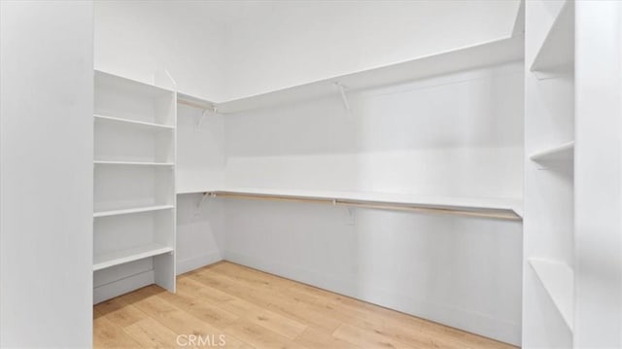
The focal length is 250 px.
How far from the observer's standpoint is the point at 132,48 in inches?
83.3

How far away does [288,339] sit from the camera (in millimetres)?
1494

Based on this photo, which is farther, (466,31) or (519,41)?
(466,31)

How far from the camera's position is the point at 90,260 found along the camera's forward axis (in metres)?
0.54

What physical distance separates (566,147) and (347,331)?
4.77ft

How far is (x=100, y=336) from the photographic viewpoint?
151cm

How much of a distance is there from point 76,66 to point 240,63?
8.14ft

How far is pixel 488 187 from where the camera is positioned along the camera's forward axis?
155 cm

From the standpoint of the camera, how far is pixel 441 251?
5.43ft

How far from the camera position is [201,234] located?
261 cm

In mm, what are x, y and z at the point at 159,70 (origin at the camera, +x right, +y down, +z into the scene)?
(-1360, -936, 2291)

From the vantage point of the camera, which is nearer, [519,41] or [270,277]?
[519,41]

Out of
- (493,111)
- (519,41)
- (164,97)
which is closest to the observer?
(519,41)

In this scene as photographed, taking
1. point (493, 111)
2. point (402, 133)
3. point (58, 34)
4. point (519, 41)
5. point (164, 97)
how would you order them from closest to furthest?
point (58, 34) < point (519, 41) < point (493, 111) < point (402, 133) < point (164, 97)

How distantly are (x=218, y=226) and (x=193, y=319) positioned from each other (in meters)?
1.17

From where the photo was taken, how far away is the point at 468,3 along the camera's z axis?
5.27 ft

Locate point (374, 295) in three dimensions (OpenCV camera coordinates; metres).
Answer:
(0.47, 0.90, 1.89)

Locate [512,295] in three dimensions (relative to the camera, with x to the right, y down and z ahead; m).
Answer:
(1.15, 0.69, 1.45)

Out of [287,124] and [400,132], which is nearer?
[400,132]

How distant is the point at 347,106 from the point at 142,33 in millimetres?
1867

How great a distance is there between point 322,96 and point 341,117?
26 centimetres

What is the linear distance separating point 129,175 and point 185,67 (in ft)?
3.79

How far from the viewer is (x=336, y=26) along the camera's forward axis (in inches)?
84.4
